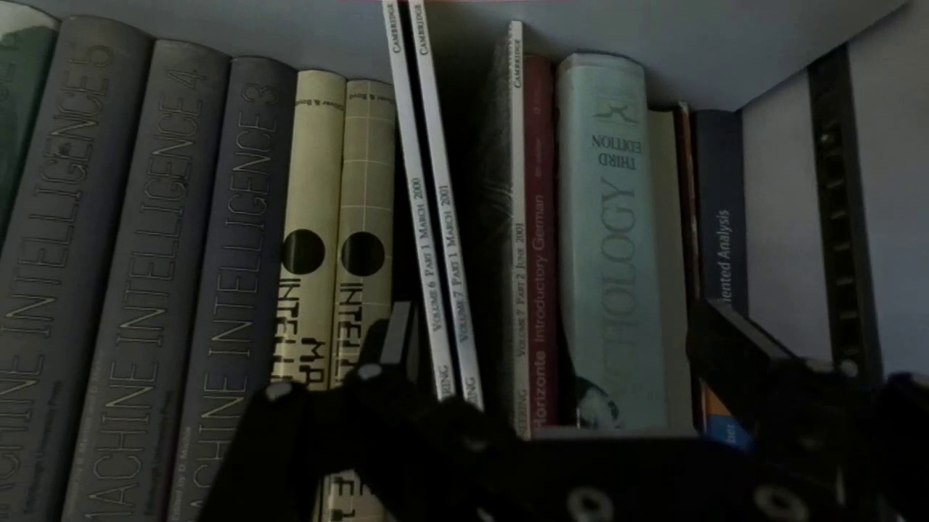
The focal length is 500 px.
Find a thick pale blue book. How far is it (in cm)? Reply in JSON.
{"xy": [606, 217], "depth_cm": 21.7}
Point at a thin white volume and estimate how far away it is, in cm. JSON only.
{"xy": [517, 181], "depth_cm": 20.2}
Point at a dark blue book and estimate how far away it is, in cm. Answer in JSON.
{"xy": [718, 181], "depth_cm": 26.3}
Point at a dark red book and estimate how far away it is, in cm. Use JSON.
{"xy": [538, 217], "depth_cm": 22.5}
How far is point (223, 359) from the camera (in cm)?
23.6
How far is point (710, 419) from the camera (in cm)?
23.3
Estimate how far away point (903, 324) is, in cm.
18.4
